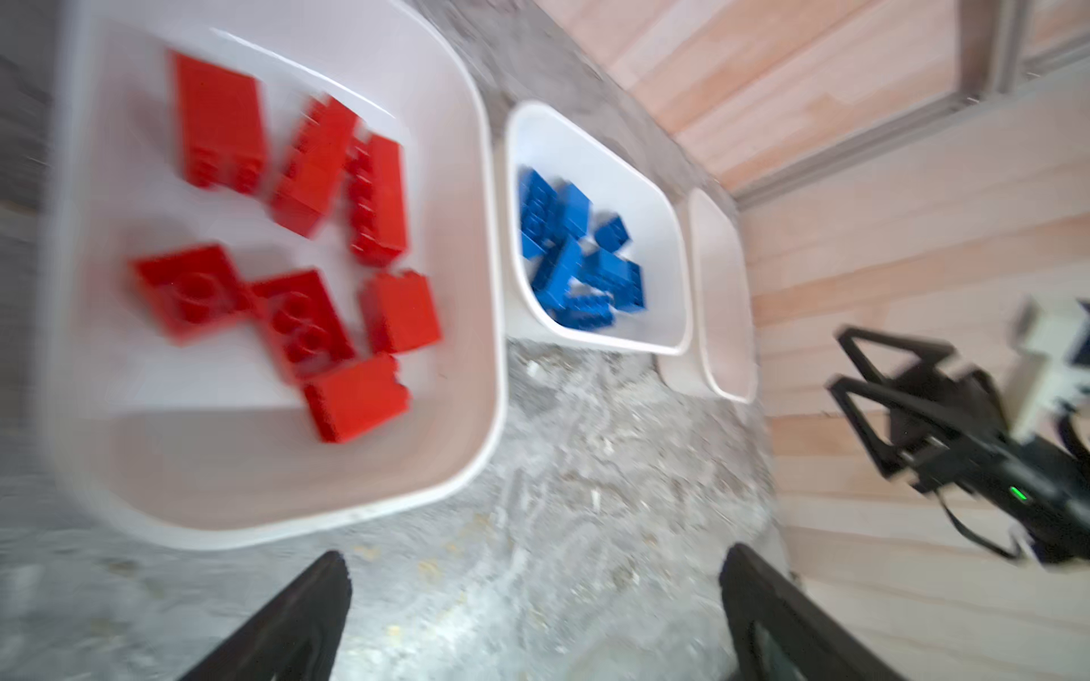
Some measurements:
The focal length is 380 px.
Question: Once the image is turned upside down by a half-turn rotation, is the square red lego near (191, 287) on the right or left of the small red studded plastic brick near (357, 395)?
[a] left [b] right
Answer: [b] right

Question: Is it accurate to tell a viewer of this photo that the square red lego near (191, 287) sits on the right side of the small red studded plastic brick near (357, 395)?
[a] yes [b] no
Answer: [b] no

